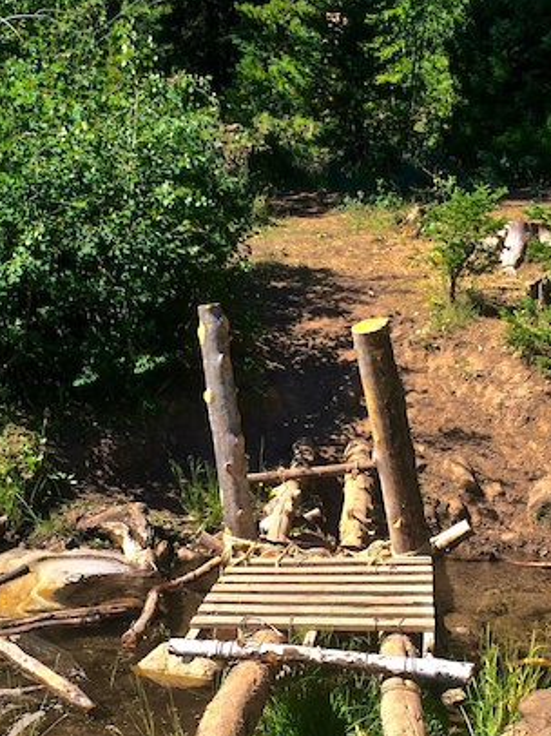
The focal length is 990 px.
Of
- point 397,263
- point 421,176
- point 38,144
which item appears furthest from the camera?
point 421,176

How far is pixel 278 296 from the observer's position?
11.7 m

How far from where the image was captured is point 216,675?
6321mm

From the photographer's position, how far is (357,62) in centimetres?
1729

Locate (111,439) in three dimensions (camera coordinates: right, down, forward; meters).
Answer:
(-1.54, 0.68, 9.26)

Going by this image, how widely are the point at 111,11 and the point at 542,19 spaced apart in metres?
10.4

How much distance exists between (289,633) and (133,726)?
1.28 m

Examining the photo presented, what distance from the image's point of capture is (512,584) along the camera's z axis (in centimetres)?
786

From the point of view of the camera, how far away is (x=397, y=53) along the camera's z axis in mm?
18677

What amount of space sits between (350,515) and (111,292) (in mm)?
3073

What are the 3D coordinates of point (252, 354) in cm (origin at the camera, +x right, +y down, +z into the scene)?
(-24, -14, 1033)

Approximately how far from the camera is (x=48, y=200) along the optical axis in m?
8.59

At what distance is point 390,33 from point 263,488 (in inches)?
470

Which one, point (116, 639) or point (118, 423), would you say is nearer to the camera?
point (116, 639)

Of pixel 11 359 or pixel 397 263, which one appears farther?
pixel 397 263

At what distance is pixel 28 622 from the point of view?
7023mm

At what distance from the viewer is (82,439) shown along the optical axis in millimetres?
9226

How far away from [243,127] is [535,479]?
1278 centimetres

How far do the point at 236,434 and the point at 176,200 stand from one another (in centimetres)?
298

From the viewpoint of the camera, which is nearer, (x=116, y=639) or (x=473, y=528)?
(x=116, y=639)

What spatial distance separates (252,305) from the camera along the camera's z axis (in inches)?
431

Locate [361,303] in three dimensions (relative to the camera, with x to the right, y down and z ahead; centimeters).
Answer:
(100, -74, 1149)

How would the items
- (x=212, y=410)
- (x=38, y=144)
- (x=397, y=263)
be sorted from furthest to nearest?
(x=397, y=263), (x=38, y=144), (x=212, y=410)
